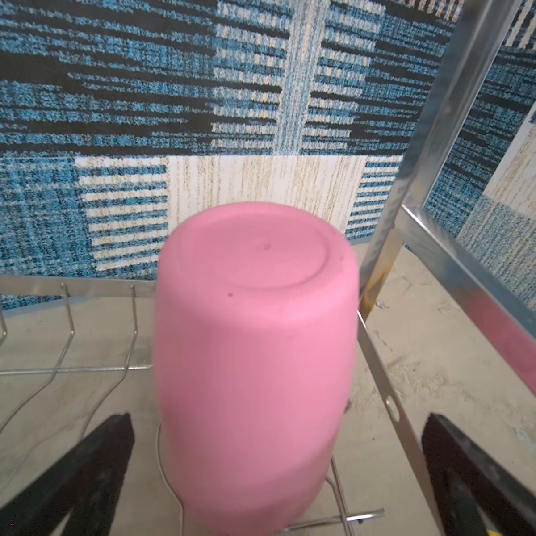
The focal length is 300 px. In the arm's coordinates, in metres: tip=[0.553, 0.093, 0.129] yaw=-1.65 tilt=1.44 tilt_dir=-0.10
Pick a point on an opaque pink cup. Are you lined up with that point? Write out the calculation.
Opaque pink cup: at (256, 362)
Where the gripper would land if it went straight down: (273, 437)
Error right in the image ≈ -0.010 m
Error up in the image ≈ -0.002 m
Image right, in the arm's axes = (cos(yaw), sin(yaw)) = (cos(-1.65), sin(-1.65)) = (-0.079, -0.997)
Image up, in the arm's axes = (-sin(yaw), cos(yaw)) = (0.997, -0.079)
Move = error right × image right + error up × image up = -0.010 × (-0.079, -0.997) + (-0.002) × (0.997, -0.079) = (-0.001, 0.010) m
New position = tip + move = (0.553, 0.093) + (-0.001, 0.010) = (0.552, 0.103) m
Length of the move = √((-0.001)² + 0.010²) = 0.010 m
Lined up (within 0.02 m)? 0.010 < 0.02, so yes
